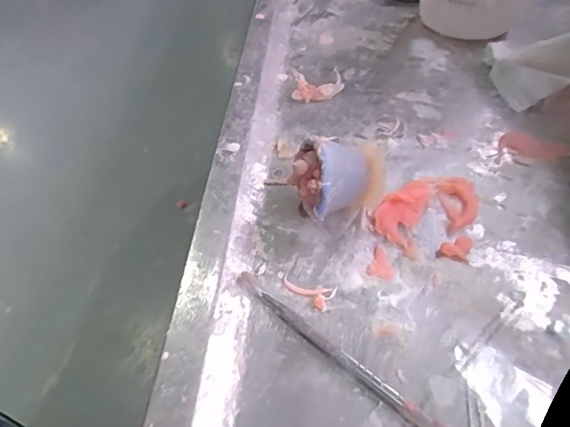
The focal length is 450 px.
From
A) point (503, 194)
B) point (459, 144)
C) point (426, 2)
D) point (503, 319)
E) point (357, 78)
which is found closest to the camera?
point (503, 319)

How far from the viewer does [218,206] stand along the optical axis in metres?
0.251

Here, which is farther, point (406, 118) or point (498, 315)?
point (406, 118)

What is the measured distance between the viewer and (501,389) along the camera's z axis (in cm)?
18.7

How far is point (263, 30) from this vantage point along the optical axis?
0.399 m

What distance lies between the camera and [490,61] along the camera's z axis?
1.195 feet

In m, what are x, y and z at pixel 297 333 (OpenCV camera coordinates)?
(0.006, 0.055, 0.205)

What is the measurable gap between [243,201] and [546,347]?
16.3 cm

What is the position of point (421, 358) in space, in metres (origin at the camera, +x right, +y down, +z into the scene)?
(0.059, 0.063, 0.197)

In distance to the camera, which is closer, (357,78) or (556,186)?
(556,186)

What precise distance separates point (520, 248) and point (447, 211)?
4.1 centimetres

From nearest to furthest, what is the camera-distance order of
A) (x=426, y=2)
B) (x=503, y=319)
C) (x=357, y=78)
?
(x=503, y=319), (x=357, y=78), (x=426, y=2)

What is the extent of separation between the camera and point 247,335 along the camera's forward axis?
0.671 feet

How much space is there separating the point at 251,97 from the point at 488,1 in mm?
215

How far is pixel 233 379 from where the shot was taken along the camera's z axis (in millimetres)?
190

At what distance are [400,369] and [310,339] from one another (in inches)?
1.57

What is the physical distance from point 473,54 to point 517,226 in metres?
0.191

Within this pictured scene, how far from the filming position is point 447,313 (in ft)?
0.699

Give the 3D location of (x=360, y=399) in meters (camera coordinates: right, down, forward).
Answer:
(0.031, 0.077, 0.187)

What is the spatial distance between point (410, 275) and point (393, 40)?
0.815 feet

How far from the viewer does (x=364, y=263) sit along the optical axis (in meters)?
0.233

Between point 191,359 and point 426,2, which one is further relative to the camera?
point 426,2

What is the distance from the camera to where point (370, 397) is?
0.188 metres
